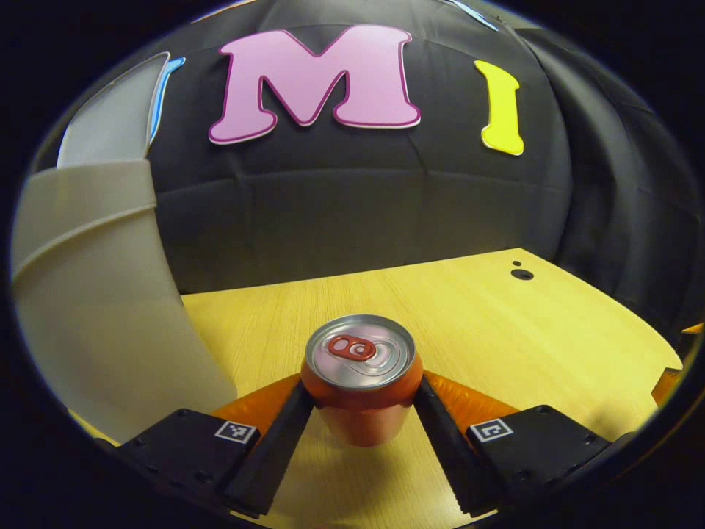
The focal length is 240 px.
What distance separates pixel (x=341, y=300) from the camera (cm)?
approx. 42 cm
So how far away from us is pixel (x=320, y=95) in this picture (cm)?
approx. 28 cm
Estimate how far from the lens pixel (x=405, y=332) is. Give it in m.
approx. 0.11 m
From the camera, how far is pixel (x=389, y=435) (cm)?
approx. 12 cm
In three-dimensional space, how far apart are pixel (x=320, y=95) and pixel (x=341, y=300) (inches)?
approx. 16 in
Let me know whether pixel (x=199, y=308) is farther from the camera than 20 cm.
yep
